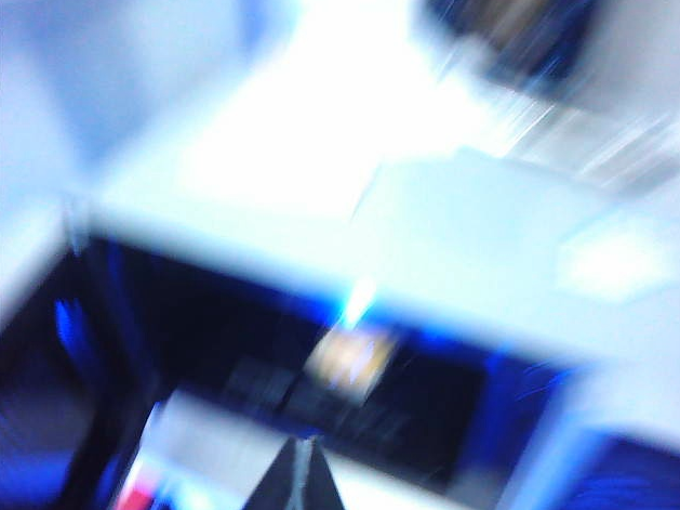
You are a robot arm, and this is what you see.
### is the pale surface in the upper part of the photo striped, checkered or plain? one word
plain

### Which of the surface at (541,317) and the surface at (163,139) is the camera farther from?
The surface at (163,139).

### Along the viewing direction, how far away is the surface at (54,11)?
47.3 cm.

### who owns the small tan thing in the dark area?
i can't tell who owns it from a photo.

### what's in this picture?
it's a very blurry, tilted shot of a pale, brightly lit surface above a dark area with blue tints, with a dark pointed shape at the bottom edge.

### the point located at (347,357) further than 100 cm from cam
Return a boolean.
False

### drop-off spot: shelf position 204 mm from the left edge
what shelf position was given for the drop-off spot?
the given position is 204 mm from the left edge.

